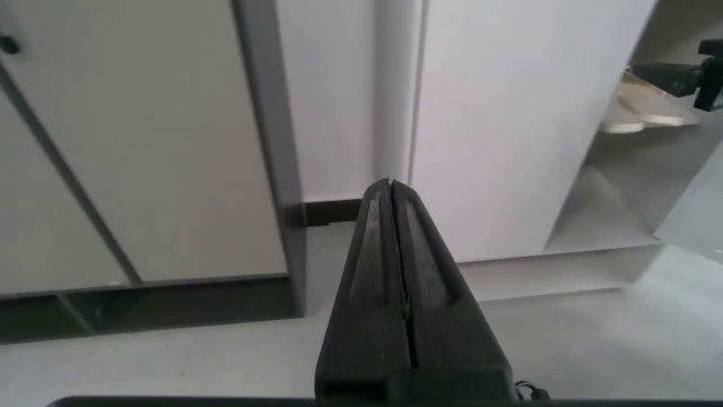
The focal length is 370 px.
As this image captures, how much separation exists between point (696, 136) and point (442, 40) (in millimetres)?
481

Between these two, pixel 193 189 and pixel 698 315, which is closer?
pixel 193 189

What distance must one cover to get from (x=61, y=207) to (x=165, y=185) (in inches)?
5.57

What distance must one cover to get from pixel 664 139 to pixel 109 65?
2.719ft

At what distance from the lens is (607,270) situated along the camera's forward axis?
753 mm

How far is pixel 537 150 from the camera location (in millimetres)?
498

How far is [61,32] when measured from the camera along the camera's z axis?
36.1 centimetres

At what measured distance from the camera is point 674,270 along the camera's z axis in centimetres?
79.4

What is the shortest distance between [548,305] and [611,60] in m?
0.487

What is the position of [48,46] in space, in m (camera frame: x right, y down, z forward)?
(-0.316, -0.162, 0.367)

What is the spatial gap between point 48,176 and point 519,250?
0.691 m

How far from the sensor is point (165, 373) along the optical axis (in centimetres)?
62.8

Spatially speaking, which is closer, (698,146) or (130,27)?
(130,27)

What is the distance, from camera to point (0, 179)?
445 mm

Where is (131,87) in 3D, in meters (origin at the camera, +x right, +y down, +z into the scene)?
(-0.252, -0.132, 0.400)

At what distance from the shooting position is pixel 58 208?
48.1 centimetres

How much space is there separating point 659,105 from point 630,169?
0.568ft

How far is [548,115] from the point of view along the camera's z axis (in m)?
0.465

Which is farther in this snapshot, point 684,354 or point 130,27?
point 684,354

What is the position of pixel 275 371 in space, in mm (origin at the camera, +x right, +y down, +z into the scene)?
(-149, 280, 631)

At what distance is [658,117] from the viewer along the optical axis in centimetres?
54.6
